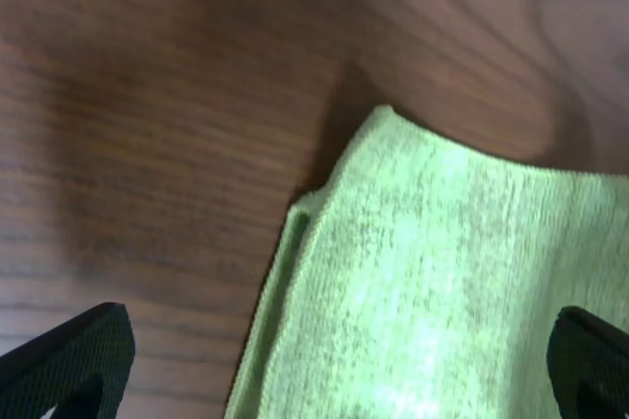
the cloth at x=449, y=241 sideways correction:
5.9 centimeters to the right
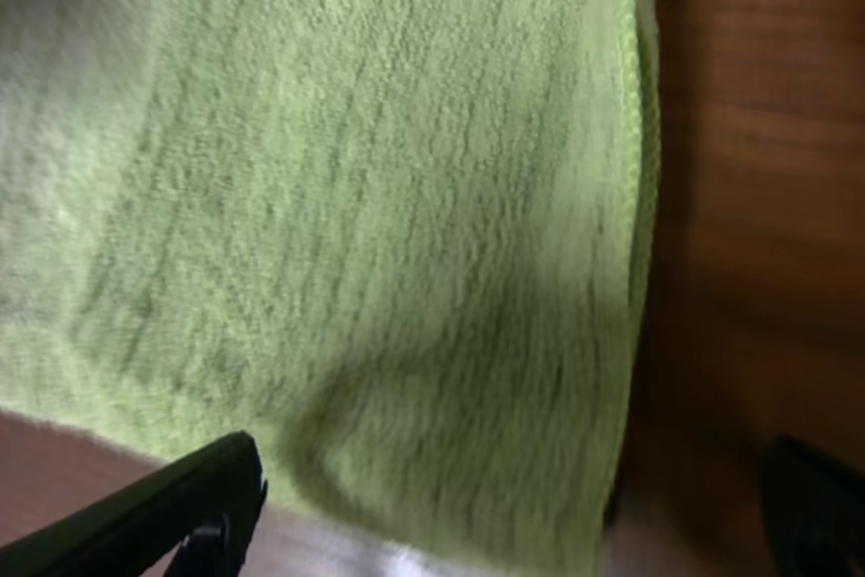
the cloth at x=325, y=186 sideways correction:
4.2 centimeters to the left
